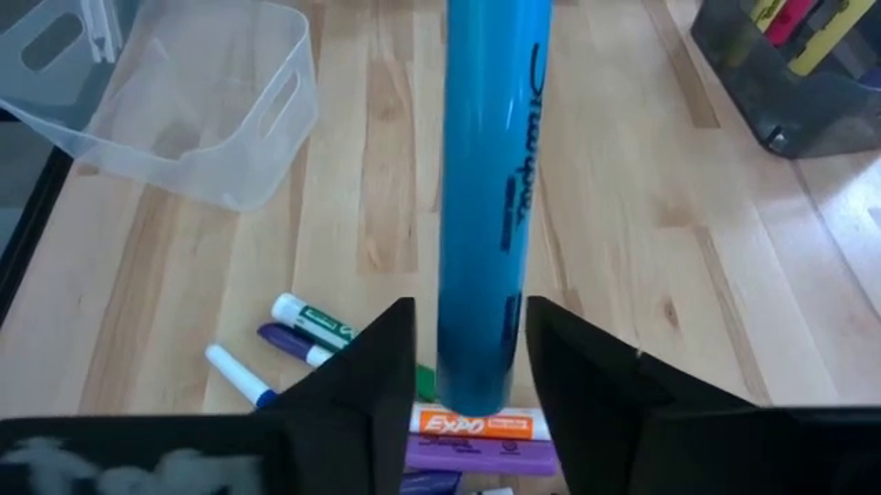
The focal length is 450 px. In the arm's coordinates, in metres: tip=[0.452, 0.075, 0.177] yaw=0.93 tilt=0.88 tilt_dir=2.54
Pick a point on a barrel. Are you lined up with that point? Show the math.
Barrel: at (490, 206)
Where the gripper would land, going straight down: (480, 320)
Error right in the picture ≈ 0.001 m
Error up in the picture ≈ 0.006 m
Picture right, in the arm's axes = (cos(yaw), sin(yaw)) = (cos(0.93), sin(0.93)) = (0.598, 0.802)
Picture up, in the arm's axes = (-sin(yaw), cos(yaw)) = (-0.802, 0.598)
Move = error right × picture right + error up × picture up = 0.001 × (0.598, 0.802) + 0.006 × (-0.802, 0.598) = (-0.004, 0.004) m
New position = tip + move = (0.452, 0.075) + (-0.004, 0.004) = (0.448, 0.079) m
Distance to move = √((-0.004)² + 0.004²) = 0.006 m
Lined up (within 0.02 m)? 0.006 < 0.02, so yes
